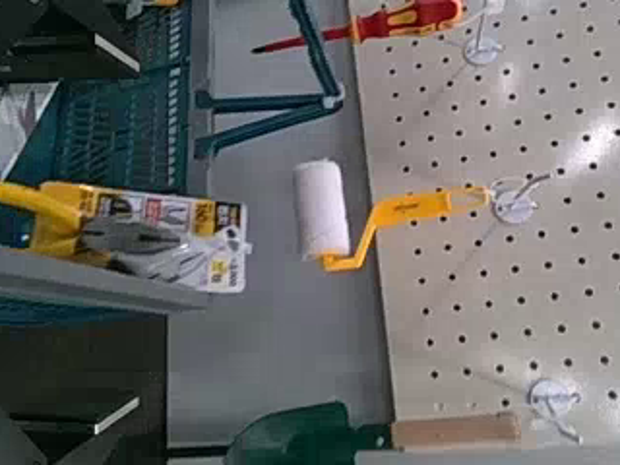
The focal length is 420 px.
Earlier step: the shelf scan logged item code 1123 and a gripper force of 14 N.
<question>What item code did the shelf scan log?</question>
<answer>The shelf scan logged item code 1123.</answer>
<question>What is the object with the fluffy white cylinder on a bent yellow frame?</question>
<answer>It is a small paint roller.</answer>
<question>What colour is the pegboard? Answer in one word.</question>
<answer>Beige</answer>
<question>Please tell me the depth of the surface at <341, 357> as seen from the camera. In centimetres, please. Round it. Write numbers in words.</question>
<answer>Forty-four centimetres.</answer>
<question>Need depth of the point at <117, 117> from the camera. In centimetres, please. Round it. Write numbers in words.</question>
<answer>Thirty-eight centimetres.</answer>
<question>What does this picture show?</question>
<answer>Hand tools, including a small paint roller, a screwdriver and packaged pliers, are seen beside a pegboard with hooks and a teal basket.</answer>
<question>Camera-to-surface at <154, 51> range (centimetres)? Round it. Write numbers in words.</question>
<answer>Thirty-eight centimetres.</answer>
